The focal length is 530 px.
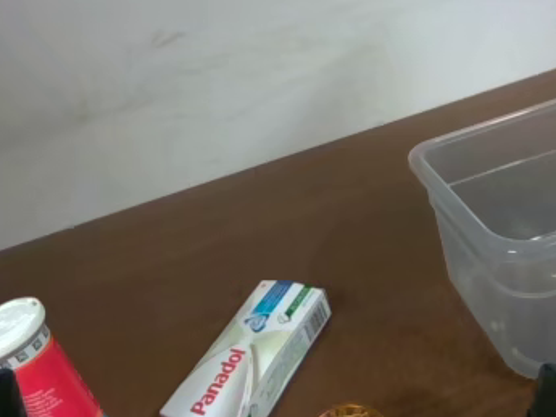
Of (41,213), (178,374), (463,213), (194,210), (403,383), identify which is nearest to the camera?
(463,213)

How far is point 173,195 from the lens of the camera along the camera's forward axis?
0.623 metres

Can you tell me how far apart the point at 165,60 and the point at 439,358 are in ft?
1.355

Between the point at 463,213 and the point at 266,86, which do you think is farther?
the point at 266,86

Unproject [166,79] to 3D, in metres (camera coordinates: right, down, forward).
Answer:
(-0.121, -0.140, 0.569)

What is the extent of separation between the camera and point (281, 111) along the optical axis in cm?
60.2

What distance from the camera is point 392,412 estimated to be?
285mm

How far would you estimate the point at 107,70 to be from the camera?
555mm

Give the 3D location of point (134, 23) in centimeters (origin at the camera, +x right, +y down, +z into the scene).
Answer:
(-14.8, -19.1, 53.9)

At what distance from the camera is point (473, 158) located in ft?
1.082

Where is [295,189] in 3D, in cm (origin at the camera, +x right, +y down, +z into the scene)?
(1.8, -2.0, 54.9)

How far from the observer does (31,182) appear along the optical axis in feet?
1.965

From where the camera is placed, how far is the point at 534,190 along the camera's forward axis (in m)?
0.345

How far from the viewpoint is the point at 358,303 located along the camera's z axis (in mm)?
368

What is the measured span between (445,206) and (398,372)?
104mm

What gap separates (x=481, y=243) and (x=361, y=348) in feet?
0.409

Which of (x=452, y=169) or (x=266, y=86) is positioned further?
(x=266, y=86)

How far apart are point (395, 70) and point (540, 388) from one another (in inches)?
21.53

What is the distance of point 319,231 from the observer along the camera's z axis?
1.523 ft

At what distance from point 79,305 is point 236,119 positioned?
262 millimetres

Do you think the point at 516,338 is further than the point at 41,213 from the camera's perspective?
No

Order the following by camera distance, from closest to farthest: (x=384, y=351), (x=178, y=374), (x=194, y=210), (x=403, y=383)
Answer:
(x=403, y=383) < (x=384, y=351) < (x=178, y=374) < (x=194, y=210)

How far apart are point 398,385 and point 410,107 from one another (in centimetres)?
39.9
